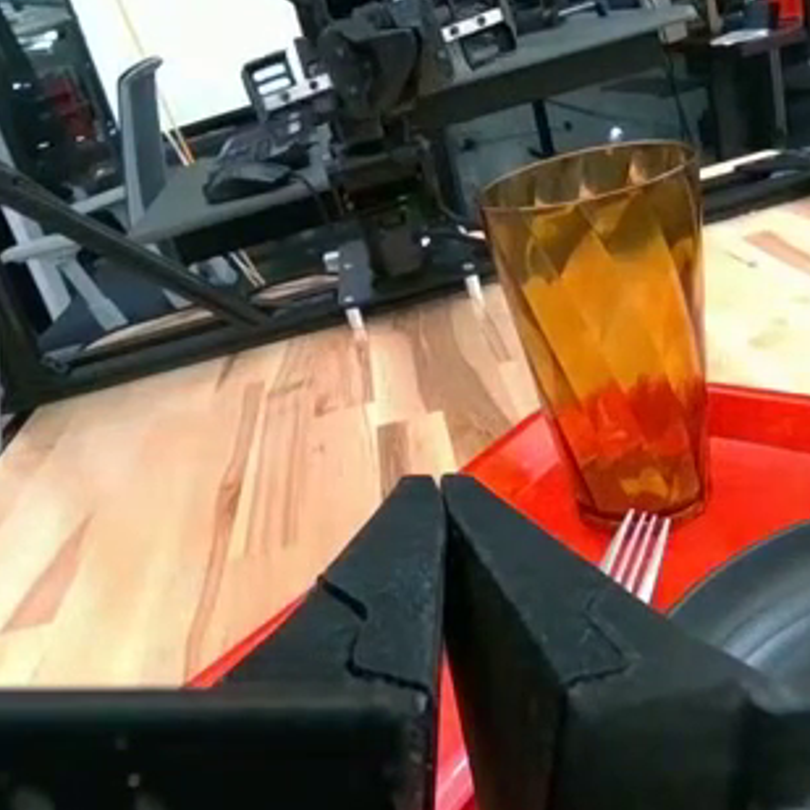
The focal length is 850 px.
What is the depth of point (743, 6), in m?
2.50
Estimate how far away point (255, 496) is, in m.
0.52
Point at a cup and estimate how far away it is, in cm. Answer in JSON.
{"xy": [596, 213], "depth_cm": 31.2}
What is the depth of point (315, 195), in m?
1.11
